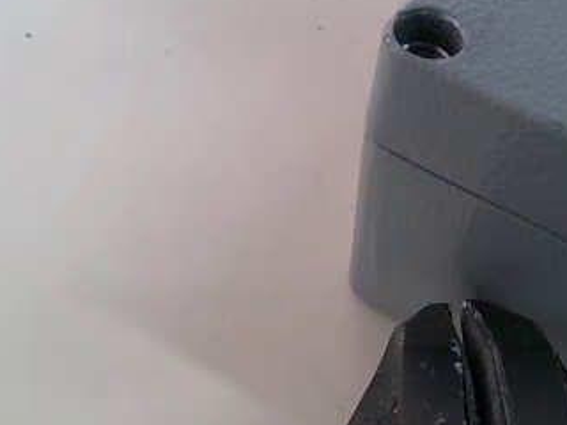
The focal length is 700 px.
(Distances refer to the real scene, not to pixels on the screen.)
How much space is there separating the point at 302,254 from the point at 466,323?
1.62 inches

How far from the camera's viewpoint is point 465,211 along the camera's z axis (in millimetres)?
78

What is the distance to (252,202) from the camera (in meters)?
0.129

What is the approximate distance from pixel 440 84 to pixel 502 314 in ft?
0.106

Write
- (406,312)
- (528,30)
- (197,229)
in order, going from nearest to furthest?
(528,30) < (406,312) < (197,229)

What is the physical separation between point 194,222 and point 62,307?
0.025 metres

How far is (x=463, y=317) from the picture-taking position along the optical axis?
0.090m

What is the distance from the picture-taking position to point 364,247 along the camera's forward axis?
9.7 cm

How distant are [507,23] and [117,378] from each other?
77mm

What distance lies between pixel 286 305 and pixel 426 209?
4.2cm

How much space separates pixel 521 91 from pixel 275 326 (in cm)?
6.2

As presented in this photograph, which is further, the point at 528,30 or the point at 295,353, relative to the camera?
the point at 295,353

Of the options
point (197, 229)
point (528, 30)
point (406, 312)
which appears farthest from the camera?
point (197, 229)

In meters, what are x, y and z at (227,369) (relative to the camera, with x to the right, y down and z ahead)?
(-0.009, 0.025, 0.112)

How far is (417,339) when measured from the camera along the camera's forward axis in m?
0.084

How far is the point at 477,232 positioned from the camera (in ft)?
0.260

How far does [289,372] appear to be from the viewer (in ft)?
0.365

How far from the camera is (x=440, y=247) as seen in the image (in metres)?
0.085

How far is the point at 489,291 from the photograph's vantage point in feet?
0.279

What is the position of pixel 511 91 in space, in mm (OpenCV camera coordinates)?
(22, -12, 67)

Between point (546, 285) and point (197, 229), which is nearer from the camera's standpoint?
point (546, 285)

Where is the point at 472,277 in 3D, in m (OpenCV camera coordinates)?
(0.024, 0.008, 0.085)
